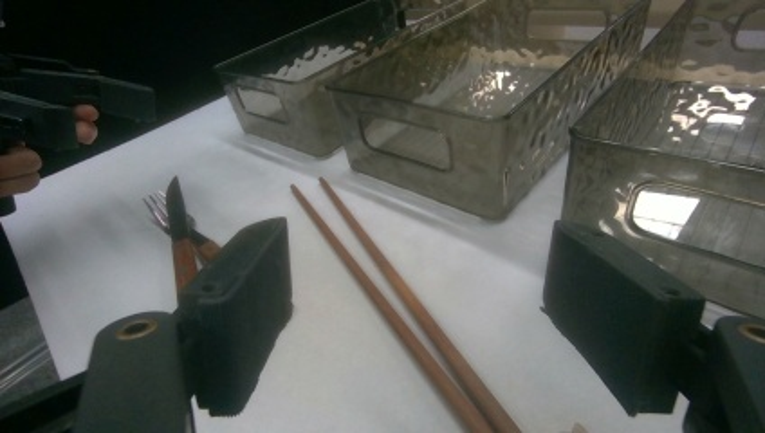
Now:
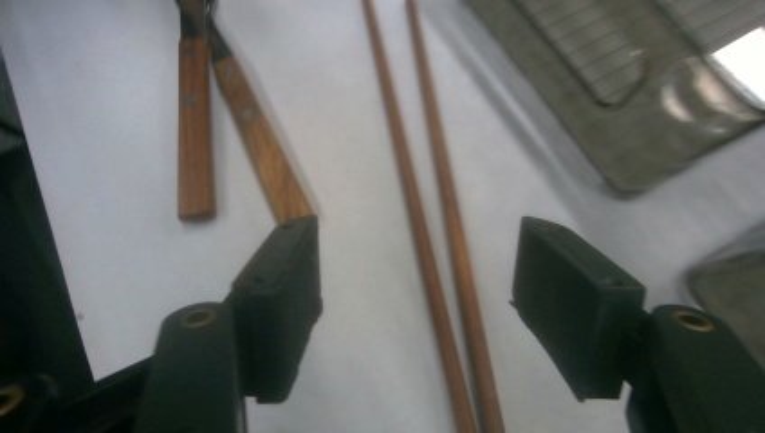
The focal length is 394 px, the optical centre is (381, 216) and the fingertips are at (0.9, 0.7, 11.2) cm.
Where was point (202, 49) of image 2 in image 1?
[189, 243]
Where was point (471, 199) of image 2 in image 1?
[399, 260]
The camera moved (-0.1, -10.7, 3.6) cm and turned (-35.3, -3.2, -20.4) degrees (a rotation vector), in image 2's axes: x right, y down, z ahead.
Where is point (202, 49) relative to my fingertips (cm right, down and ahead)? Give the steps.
In image 1: (189, 243)
Lens distortion: small
Corrected for the turn = (189, 243) rotated by (35.3, 3.2, 20.4) degrees = (228, -103)
Shift in y = -103 - 49 = -152 px
Pixels from centre = -103 - 216 = -319 px
Depth = (focal length · move down - pixels from centre · move ahead) / shift = (394 · (-10.7) - (-319) · 3.6) / (-152) = (-4215.8 - (-1148.4)) / (-152) = -3067.4 / (-152) = 20.2 cm
Right of the camera ≈ -9.3 cm
Down from the camera ≈ -8.7 cm
From the fingertips = (right, down, depth) - fingertips = (-9.3, -8.7, 20.2) - (0.9, 0.7, 11.2) = (-10.2, -9.4, 9.0) cm
Between the fingers? no
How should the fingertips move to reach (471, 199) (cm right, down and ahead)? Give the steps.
In image 1: (399, 260)
Lens distortion: small
Corrected for the turn = (399, 260) rotated by (35.3, 3.2, 20.4) degrees = (454, 13)
Shift in y = 13 - 199 = -186 px
Pixels from centre = 13 - 216 = -203 px
Depth = (focal length · move down - pixels from centre · move ahead) / shift = (394 · (-10.7) - (-203) · 3.6) / (-186) = (-4215.8 - (-730.8)) / (-186) = -3485 / (-186) = 18.7 cm
Right of the camera = (x - centre x) · depth / focal length = (471 - 381) · 18.7 / 394 = 4.3 cm
Down from the camera = (y - centre y) · depth / focal length = (199 - 216) · 18.7 / 394 = -0.8 cm
From the fingertips = (right, down, depth) - fingertips = (4.3, -0.8, 18.7) - (0.9, 0.7, 11.2) = (3.4, -1.5, 7.5) cm
Between the fingers? no
